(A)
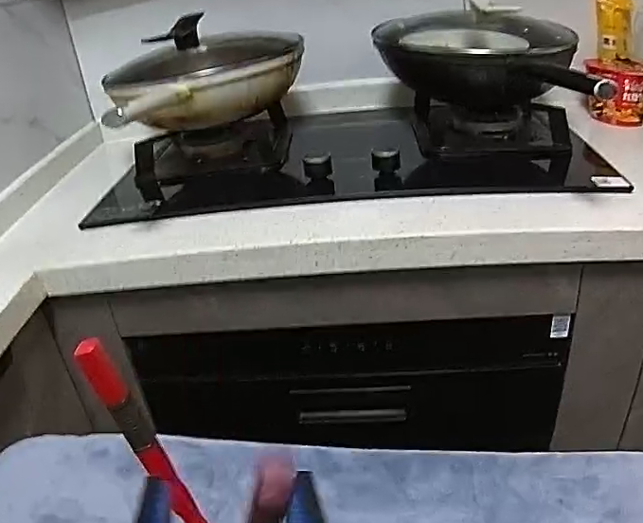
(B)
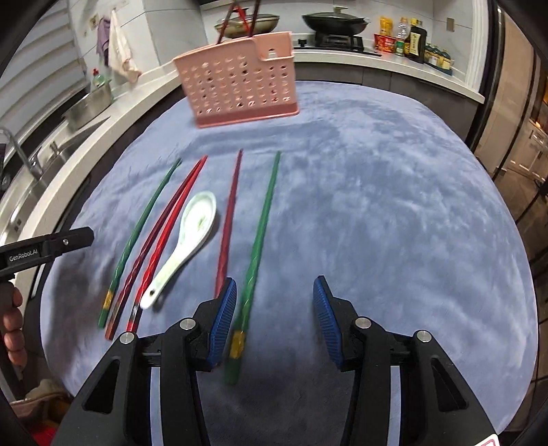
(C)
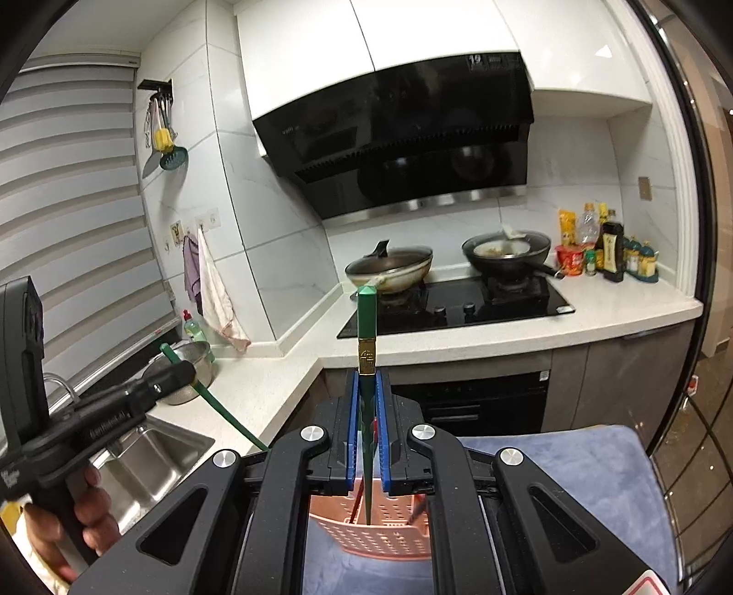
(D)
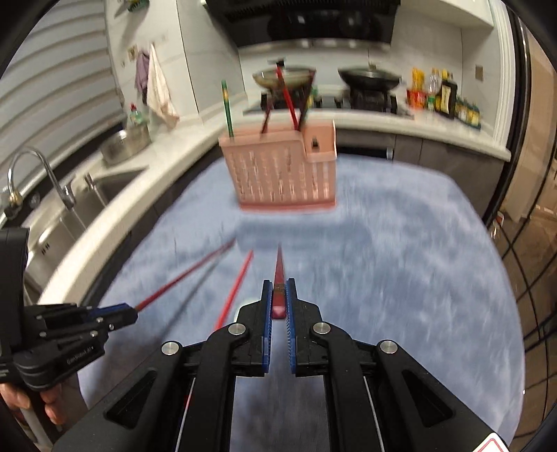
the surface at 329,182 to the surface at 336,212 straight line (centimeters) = 5.5
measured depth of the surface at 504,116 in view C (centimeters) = 64.8
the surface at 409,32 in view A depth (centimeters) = 88.3
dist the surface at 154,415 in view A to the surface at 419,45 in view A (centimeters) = 66.6
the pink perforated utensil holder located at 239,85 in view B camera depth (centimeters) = 27.0
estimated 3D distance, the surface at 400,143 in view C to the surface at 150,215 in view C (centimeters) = 99.0
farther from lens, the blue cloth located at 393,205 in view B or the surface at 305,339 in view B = blue cloth located at 393,205 in view B
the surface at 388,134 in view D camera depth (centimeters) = 69.8
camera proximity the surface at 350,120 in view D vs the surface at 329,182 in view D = surface at 329,182 in view D
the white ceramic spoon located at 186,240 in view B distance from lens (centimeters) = 18.4
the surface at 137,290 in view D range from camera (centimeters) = 28.5
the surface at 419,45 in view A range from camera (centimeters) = 79.4
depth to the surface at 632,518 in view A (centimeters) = 34.5
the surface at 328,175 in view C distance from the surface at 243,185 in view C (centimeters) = 36.3
